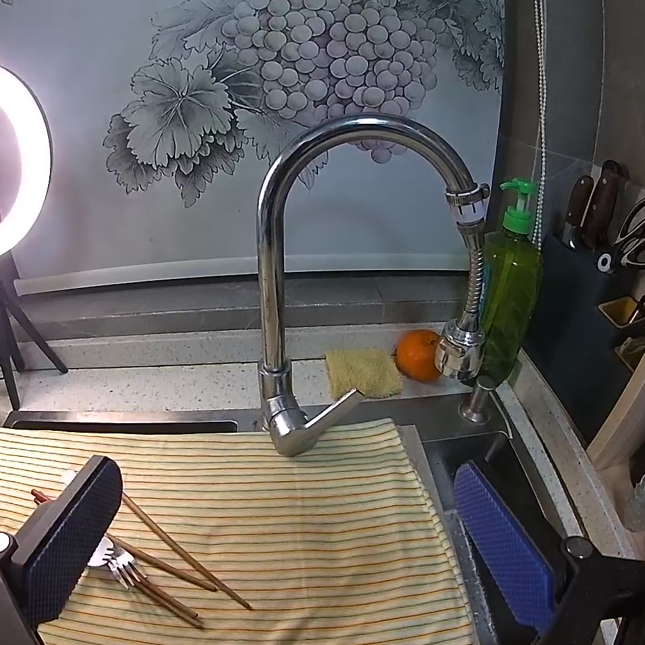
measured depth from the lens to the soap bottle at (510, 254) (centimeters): 40.0
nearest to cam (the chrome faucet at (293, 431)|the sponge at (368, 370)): chrome faucet
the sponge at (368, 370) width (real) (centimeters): 9.3
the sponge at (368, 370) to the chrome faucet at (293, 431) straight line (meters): 0.178
